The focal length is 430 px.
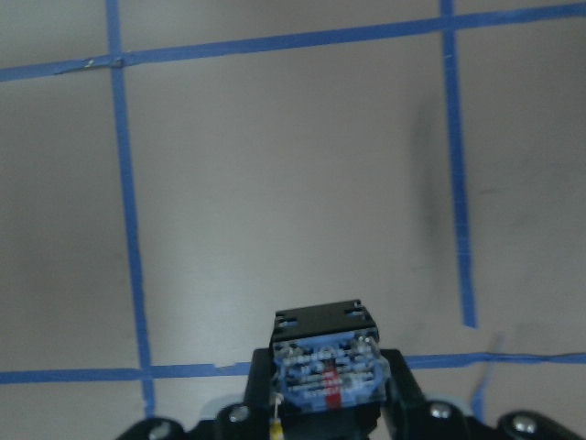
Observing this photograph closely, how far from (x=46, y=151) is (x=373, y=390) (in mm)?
281

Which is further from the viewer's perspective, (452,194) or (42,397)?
(42,397)

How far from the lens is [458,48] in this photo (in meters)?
0.266

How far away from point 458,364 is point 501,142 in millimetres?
145

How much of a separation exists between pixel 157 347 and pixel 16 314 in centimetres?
11.2

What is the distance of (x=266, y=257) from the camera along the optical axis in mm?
289

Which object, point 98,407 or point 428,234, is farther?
point 98,407

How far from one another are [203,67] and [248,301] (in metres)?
0.161

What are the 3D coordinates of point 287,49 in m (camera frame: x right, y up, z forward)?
(-0.005, 0.113, 0.278)

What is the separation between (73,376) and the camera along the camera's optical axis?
311 millimetres

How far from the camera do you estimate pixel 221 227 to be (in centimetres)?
29.1

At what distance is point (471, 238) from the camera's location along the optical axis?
273 millimetres

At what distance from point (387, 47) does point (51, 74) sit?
9.13 inches

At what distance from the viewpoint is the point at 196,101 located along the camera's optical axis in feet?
0.942

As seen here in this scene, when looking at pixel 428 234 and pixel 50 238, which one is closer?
pixel 428 234

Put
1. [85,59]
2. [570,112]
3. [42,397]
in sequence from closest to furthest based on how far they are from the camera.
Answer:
1. [570,112]
2. [85,59]
3. [42,397]

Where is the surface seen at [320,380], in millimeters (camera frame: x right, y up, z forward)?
(9, -51, 137)

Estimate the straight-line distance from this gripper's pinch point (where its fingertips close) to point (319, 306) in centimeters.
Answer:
2.7

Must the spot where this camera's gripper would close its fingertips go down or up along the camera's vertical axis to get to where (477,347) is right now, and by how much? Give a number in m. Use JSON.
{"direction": "down", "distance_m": 0.024}

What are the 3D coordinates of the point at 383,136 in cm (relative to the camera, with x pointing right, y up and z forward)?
(5.7, 5.5, 27.5)

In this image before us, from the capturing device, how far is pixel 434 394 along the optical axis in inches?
11.08

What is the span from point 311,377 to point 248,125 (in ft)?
0.622

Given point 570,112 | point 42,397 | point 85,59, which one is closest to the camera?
point 570,112

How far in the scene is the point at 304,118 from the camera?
0.280m

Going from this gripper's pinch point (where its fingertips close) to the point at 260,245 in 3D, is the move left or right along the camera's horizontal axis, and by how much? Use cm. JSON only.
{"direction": "left", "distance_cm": 3.5}

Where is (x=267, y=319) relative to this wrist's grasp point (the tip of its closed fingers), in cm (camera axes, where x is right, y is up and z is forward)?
(-3.0, -0.9, 13.1)

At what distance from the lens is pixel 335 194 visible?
281 millimetres
